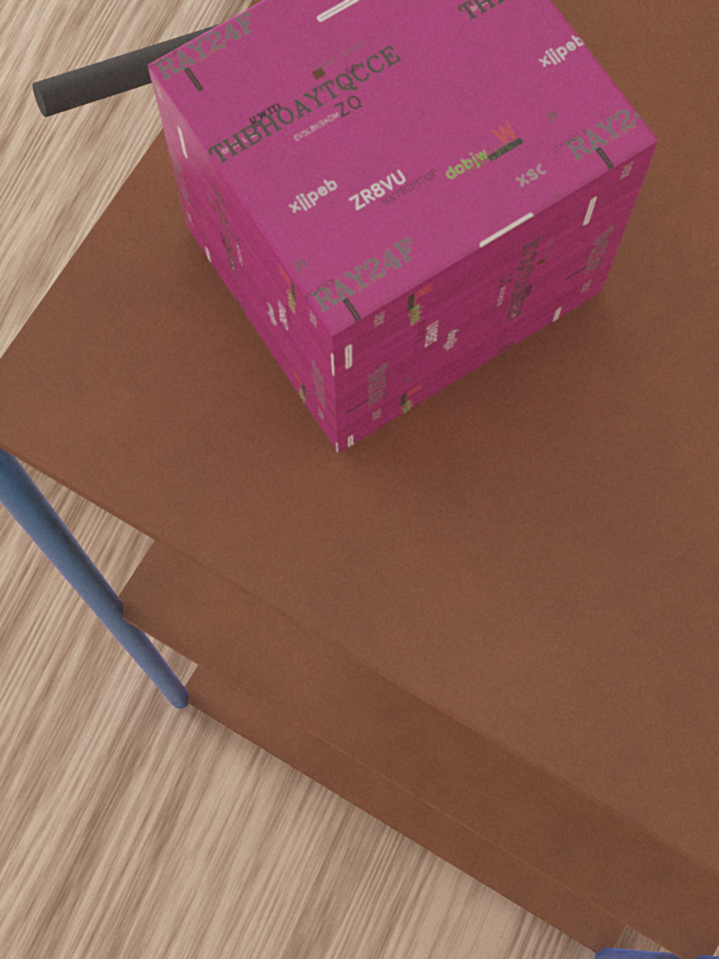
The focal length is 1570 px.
[request] Which object lies further away from the lens, the box at pixel x=399, y=185 or the spot at x=43, y=91?
A) the box at pixel x=399, y=185
B) the spot at x=43, y=91
[reply] B
[request] Tell which is farther away: the spot at x=210, y=196 or the spot at x=276, y=725.
A) the spot at x=210, y=196
B) the spot at x=276, y=725
[reply] B
[request] I want to know how far the spot at x=125, y=818 is from the camera.
A) 60.1 centimeters
B) 98.2 centimeters
[reply] B
[request] How do the spot at x=444, y=214 and the spot at x=389, y=808 compare, which is closer to the camera?
A) the spot at x=389, y=808
B) the spot at x=444, y=214
[reply] B
[request] What's the camera depth reading for the spot at x=479, y=853?
A) 20.9 centimeters
B) 58.0 centimeters
C) 34.8 centimeters
D) 96.6 centimeters
[reply] D
[request] Report the point-to-point distance between the spot at x=444, y=214 and the spot at x=125, y=818.
A) 38.3 centimeters
B) 69.3 centimeters
[reply] B
